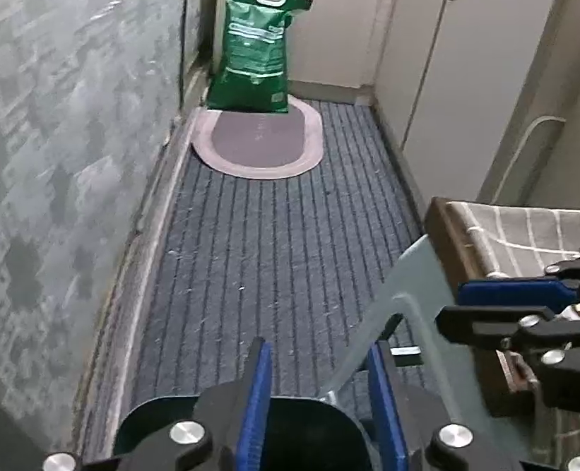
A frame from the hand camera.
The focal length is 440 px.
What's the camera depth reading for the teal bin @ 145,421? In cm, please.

35.0

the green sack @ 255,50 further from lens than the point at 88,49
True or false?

true

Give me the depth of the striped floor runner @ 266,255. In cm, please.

91.1

